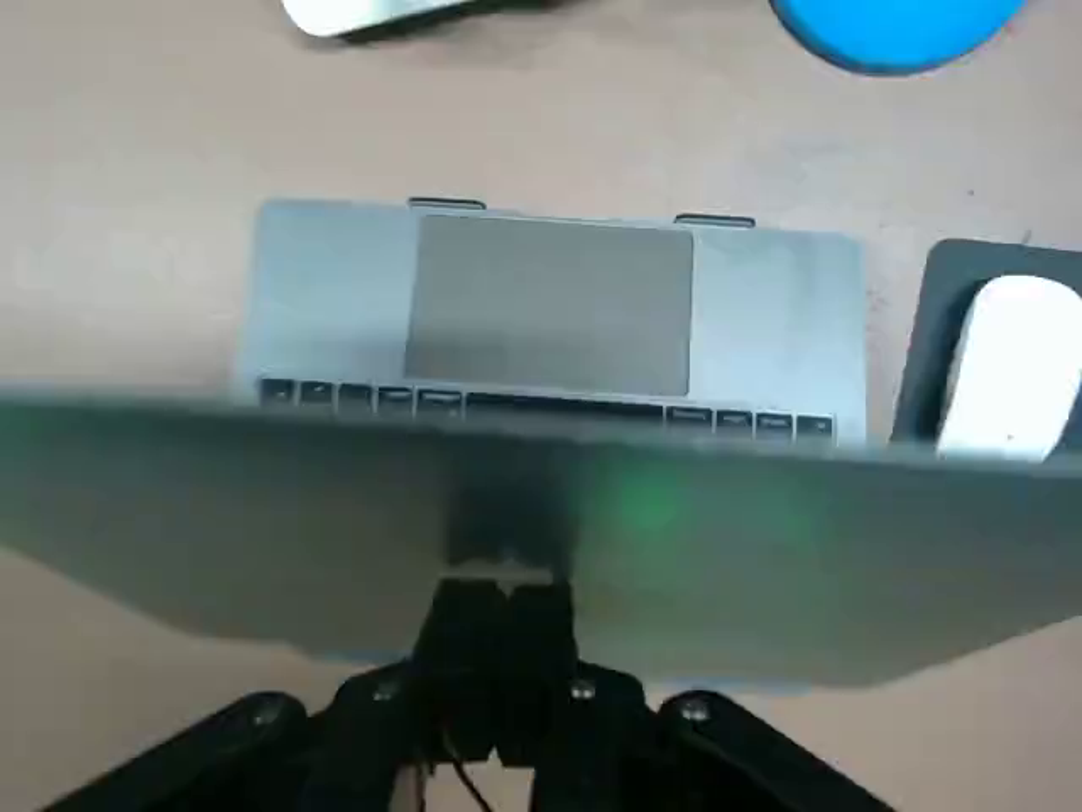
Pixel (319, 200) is 0.7 inches above the table.
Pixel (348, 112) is 0.0 inches above the table.
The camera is 14.2 inches above the table.
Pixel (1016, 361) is 1.0 inches above the table.
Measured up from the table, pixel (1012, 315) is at 0.9 inches.
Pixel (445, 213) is 0.8 inches above the table.
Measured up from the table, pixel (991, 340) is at 0.9 inches.
